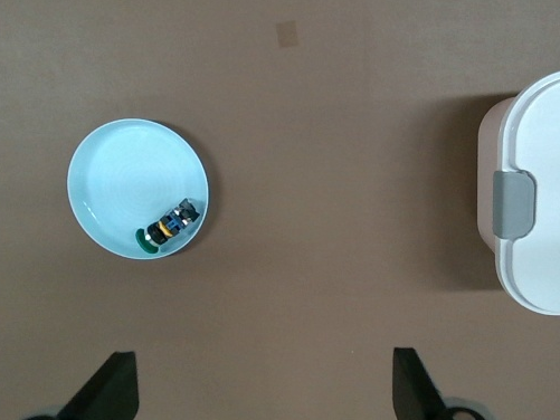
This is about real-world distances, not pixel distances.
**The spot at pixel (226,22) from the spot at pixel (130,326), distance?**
17.1 in.

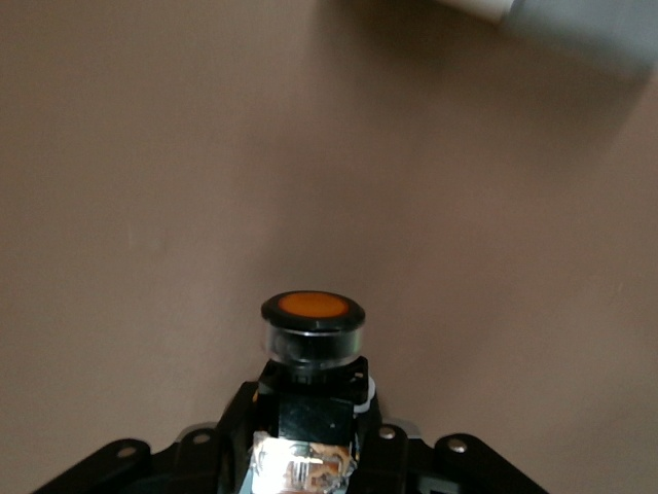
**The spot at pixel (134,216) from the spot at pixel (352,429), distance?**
10.3 in.

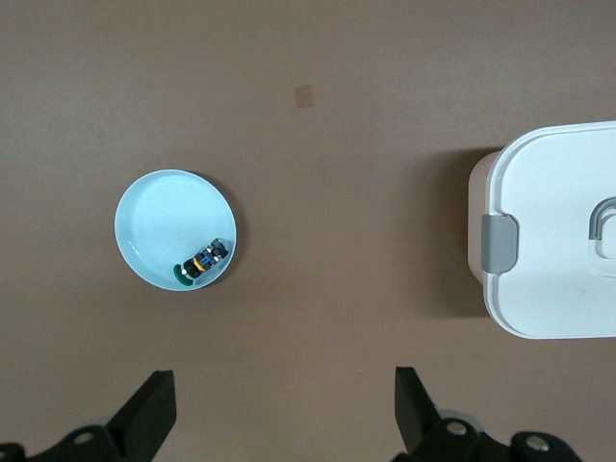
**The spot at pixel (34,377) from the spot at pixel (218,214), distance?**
17.3 in.

